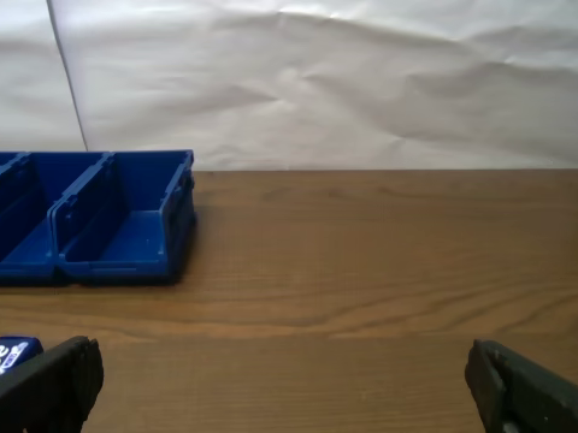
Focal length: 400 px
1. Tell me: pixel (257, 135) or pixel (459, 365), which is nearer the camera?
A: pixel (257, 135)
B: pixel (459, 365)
B
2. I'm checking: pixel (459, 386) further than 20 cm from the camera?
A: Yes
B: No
A
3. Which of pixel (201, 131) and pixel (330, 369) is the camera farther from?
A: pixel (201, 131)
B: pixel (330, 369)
A
